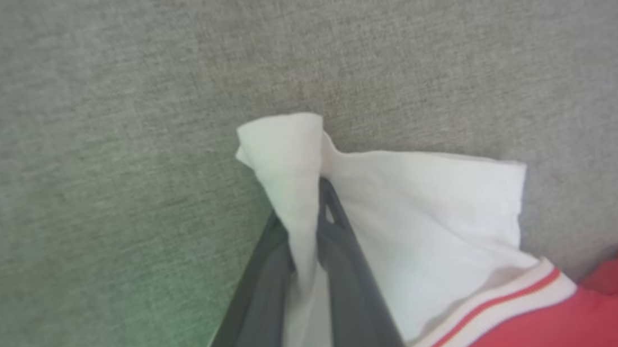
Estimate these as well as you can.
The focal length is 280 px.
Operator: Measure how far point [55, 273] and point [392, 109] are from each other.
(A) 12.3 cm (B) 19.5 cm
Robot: (A) 12.3 cm
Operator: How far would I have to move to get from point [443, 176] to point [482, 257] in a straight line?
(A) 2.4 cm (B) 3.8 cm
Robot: (B) 3.8 cm
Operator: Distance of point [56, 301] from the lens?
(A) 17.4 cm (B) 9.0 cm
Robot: (B) 9.0 cm
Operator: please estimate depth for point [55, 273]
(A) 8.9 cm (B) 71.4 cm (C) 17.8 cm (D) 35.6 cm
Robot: (A) 8.9 cm
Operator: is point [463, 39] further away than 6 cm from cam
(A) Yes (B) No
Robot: (A) Yes
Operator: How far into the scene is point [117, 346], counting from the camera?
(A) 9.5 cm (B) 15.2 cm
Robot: (A) 9.5 cm
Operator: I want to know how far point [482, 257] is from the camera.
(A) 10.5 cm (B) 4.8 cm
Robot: (A) 10.5 cm
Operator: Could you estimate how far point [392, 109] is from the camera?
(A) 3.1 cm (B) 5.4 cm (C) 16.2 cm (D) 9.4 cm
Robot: (D) 9.4 cm
